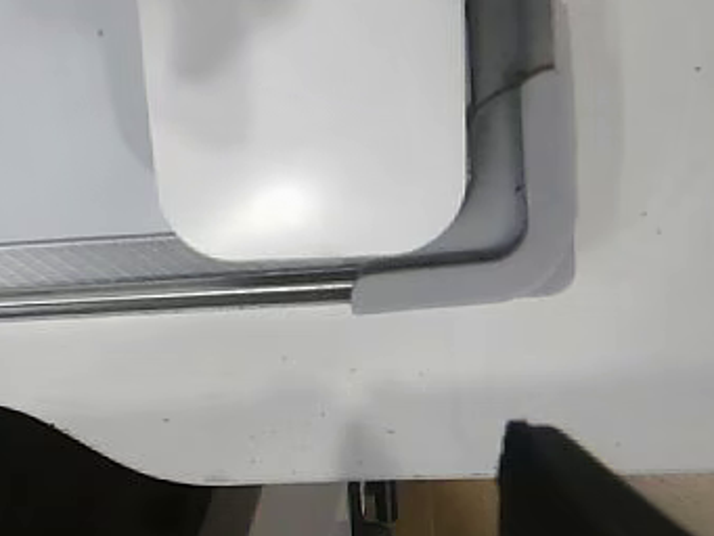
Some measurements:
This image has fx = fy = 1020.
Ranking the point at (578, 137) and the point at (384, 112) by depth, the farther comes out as the point at (578, 137).
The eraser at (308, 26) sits 19.0cm from the camera.
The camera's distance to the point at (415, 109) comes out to 19.5cm.
